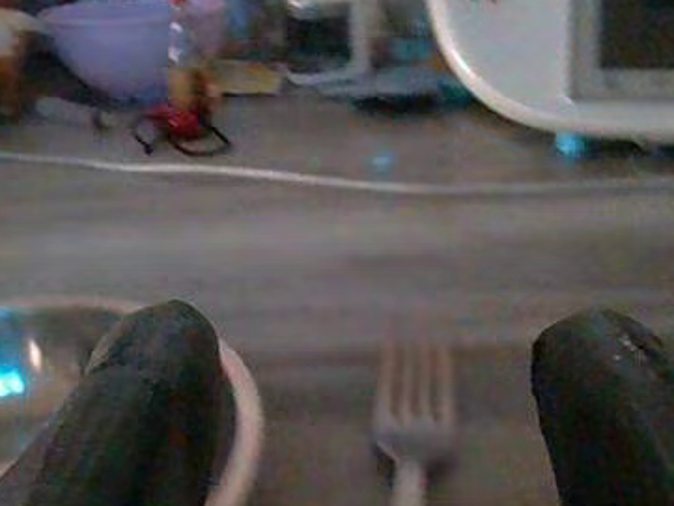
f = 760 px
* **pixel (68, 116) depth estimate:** 51.7 cm
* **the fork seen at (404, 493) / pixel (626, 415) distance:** 12.4 cm
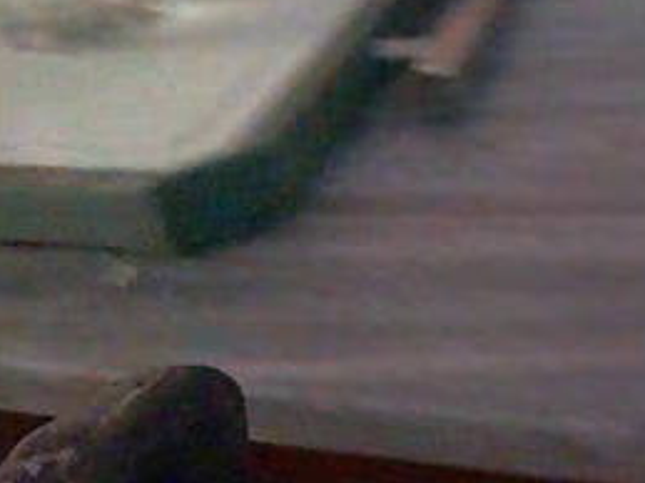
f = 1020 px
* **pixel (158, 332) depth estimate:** 23.5 cm
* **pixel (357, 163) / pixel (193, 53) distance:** 6.1 cm
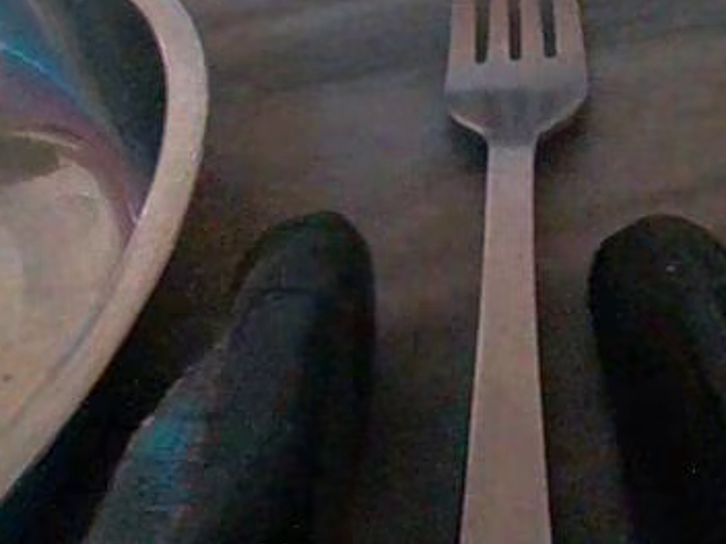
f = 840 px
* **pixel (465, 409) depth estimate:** 9.4 cm
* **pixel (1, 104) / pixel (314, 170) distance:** 6.2 cm
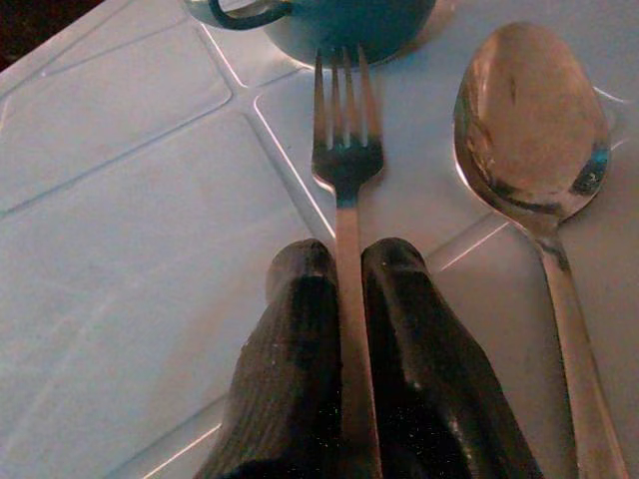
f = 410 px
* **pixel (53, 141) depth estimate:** 15.2 cm
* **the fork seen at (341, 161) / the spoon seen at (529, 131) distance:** 5.4 cm
